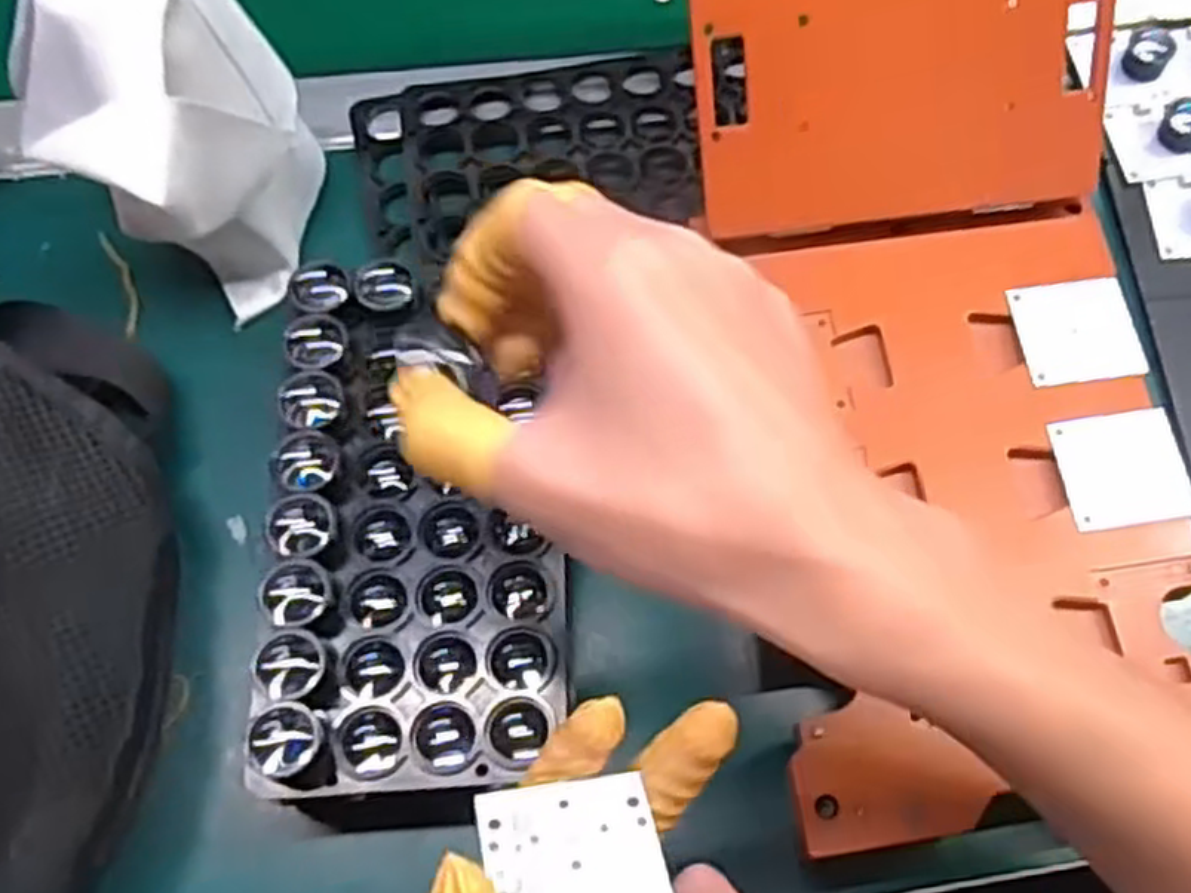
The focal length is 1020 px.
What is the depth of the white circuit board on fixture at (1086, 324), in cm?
40.4
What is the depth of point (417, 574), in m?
0.339
